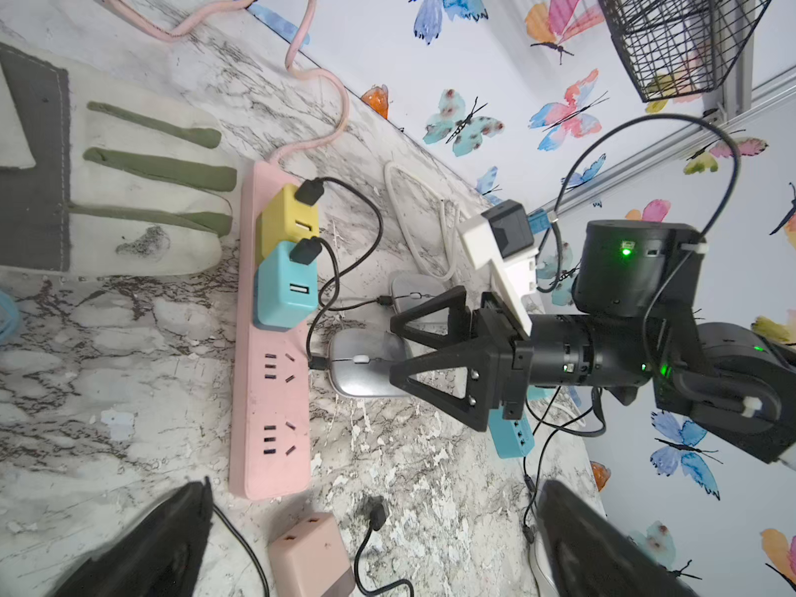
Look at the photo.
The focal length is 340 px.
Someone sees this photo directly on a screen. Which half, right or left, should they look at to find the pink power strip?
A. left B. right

A

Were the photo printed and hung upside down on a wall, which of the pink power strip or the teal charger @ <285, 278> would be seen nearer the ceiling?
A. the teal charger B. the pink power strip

B

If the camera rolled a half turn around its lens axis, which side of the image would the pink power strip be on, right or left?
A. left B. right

B

